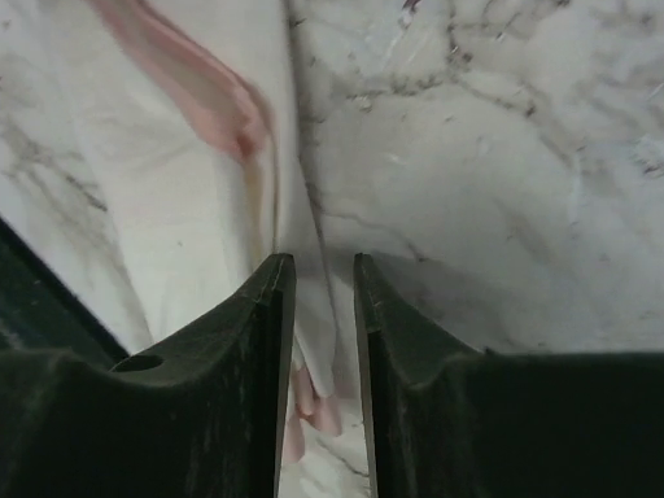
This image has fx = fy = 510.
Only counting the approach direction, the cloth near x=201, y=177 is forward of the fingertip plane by 0.027 m.
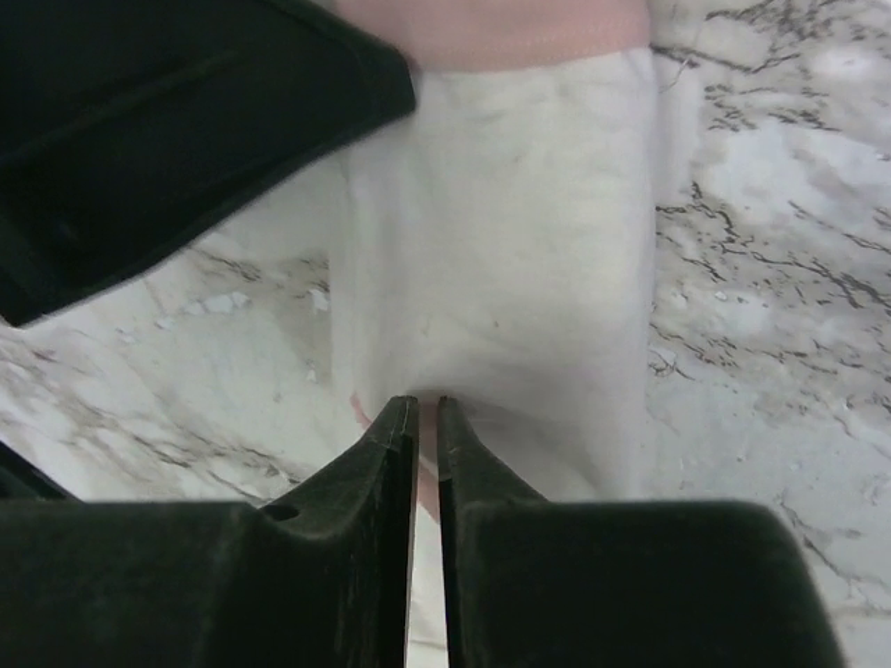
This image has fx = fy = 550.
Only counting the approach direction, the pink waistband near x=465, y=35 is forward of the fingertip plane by 0.047 m.
